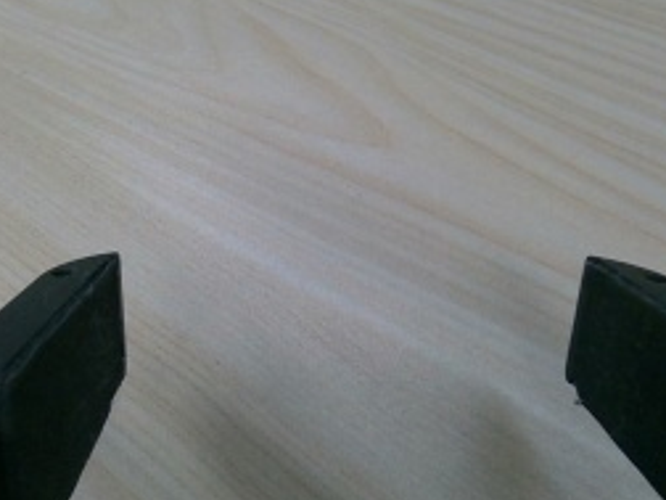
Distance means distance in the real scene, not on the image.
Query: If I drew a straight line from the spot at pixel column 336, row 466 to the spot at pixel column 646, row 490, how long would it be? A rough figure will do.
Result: 6 centimeters.
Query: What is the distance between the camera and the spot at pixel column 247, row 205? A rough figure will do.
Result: 14 centimeters.
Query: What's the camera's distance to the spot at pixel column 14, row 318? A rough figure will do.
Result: 7 centimeters.
